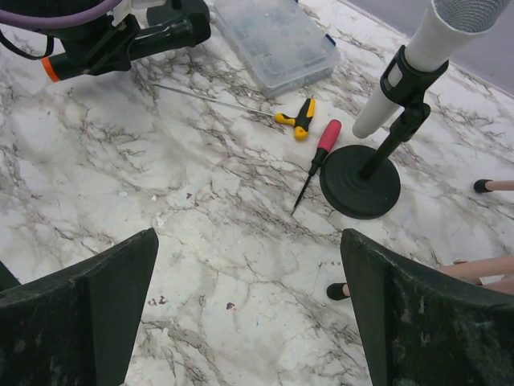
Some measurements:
[request] How far past the fingertips, in the pointing direction, is the black round-based mic holder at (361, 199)?
[reply] 18 centimetres
[request] how much left or right till im lined up with the yellow screwdriver at (300, 122)
[reply] 7 centimetres to the right
[request] Along the approach direction, how far is the yellow screwdriver at (300, 122) past the fingertips?
[reply] 30 centimetres
[request] How far to the left or right of where the gripper is pointing is the red screwdriver at (329, 137)?
[reply] 11 centimetres to the right
[request] Compute the distance along the gripper's forward axis from the finger tips to the white microphone.
[reply] 15 centimetres
[request] Would the gripper still be short of the red screwdriver at (329, 137) after advancing 10 centimetres in the direction it points? Yes or no?
[reply] yes
[request] Give me the side offset to the black round-based mic holder, measured from the fingertips.
[reply] 14 centimetres to the right
